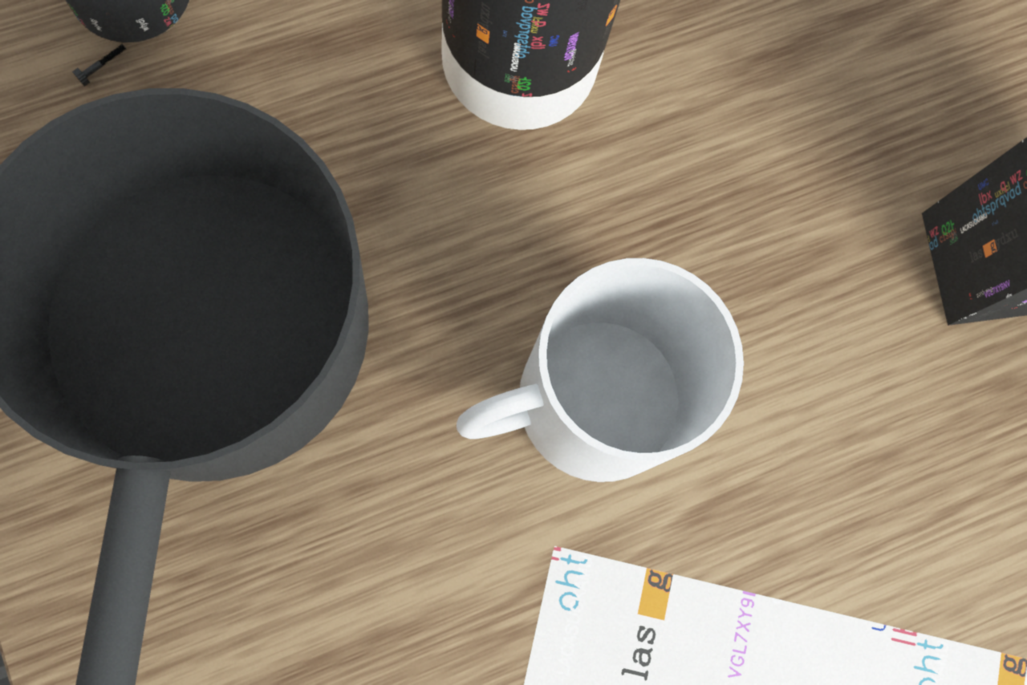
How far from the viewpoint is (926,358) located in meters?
0.552

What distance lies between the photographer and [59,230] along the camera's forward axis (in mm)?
506

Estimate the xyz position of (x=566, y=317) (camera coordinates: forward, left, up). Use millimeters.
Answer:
(494, -26, 12)

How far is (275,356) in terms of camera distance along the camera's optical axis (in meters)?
0.523

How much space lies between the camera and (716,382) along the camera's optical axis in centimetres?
45.7

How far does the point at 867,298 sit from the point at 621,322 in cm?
14.0

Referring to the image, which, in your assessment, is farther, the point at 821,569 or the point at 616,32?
the point at 616,32

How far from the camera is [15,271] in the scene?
18.82 inches

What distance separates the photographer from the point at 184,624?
496 millimetres

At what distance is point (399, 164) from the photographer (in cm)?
55.4

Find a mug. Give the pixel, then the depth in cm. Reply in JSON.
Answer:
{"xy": [622, 373], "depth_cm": 53.4}

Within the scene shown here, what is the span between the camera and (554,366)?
0.532 m

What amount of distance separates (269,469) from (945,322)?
0.370 meters

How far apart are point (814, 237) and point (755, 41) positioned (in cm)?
12.0

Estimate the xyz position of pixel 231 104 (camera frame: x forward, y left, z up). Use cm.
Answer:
(45.4, 12.6, 10.6)

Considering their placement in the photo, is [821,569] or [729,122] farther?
[729,122]

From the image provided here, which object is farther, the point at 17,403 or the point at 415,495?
the point at 415,495

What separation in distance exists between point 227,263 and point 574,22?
217 mm
